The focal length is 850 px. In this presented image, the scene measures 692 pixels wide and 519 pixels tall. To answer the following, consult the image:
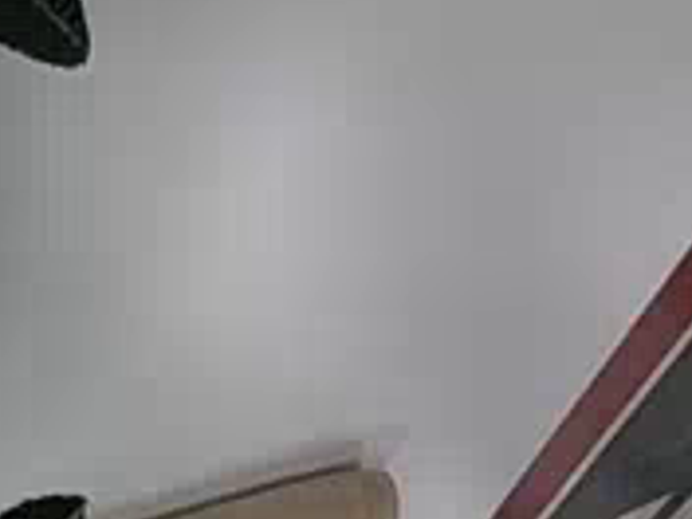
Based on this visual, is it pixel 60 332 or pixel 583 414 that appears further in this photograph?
pixel 583 414

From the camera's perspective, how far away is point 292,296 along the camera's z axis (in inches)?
13.67

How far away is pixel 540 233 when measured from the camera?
41.3cm

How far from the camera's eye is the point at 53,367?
12.01 inches

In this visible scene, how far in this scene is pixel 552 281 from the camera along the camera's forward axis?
454 millimetres

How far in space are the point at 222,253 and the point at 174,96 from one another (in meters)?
0.07

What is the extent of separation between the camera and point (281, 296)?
13.52 inches

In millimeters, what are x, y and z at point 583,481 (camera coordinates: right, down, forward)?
(1050, 979, 3644)

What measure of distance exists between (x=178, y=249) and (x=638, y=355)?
9.538ft

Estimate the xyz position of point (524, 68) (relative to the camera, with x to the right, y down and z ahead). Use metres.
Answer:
(0.069, -0.073, 0.325)

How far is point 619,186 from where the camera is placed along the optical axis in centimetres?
42.1

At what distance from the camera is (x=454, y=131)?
0.33 m

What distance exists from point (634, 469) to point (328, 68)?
4071 mm

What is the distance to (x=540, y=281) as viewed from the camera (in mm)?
447

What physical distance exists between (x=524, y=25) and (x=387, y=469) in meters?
0.29

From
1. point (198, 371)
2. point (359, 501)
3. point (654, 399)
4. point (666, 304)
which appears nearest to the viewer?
point (198, 371)

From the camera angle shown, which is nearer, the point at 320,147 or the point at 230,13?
the point at 230,13

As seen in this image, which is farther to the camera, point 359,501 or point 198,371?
point 359,501

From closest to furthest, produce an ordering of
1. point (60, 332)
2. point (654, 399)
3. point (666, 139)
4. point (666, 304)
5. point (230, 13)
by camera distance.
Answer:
point (230, 13) → point (60, 332) → point (666, 139) → point (666, 304) → point (654, 399)

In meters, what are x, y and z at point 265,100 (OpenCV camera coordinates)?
(-0.025, -0.050, 0.273)

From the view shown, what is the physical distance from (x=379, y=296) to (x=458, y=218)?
1.93 inches

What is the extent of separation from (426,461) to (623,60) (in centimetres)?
28.3

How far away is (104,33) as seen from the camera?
0.760ft
